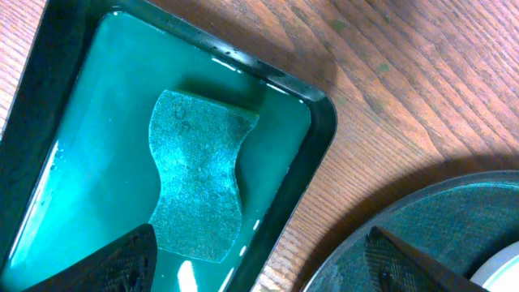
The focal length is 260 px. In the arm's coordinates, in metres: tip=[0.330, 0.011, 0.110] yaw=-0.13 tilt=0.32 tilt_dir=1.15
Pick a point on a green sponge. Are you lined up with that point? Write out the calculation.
Green sponge: at (200, 128)
Spot straight below the gripper: (246, 166)
Offset right in the picture ≈ -0.032 m
Offset up in the picture ≈ 0.033 m
Picture right, in the arm's axes = (cos(yaw), sin(yaw)) = (cos(-0.13), sin(-0.13)) = (0.992, -0.130)
Picture up, in the arm's axes = (-sin(yaw), cos(yaw)) = (0.130, 0.992)
Move = offset right × picture right + offset up × picture up = -0.032 × (0.992, -0.130) + 0.033 × (0.130, 0.992) = (-0.027, 0.037) m
Goal = tip + move = (0.330, 0.011) + (-0.027, 0.037) = (0.303, 0.048) m
Length of the move = √((-0.027)² + 0.037²) = 0.046 m
Lined up (within 0.02 m)? 0.046 ≥ 0.02, so no
